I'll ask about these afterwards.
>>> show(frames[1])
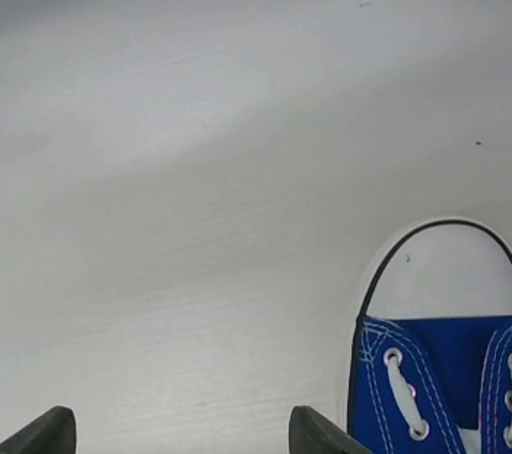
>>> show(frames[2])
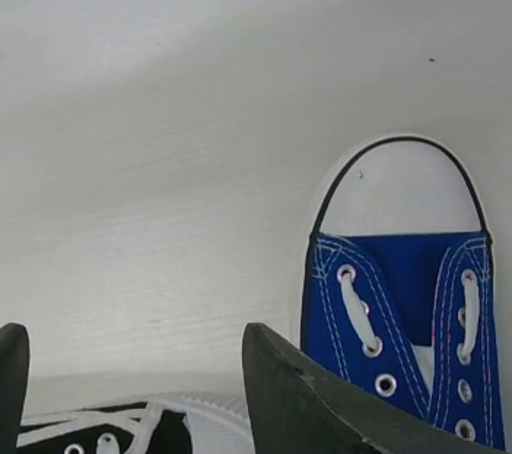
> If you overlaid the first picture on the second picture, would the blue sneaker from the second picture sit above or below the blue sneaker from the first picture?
Above
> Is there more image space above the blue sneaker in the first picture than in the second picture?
Yes
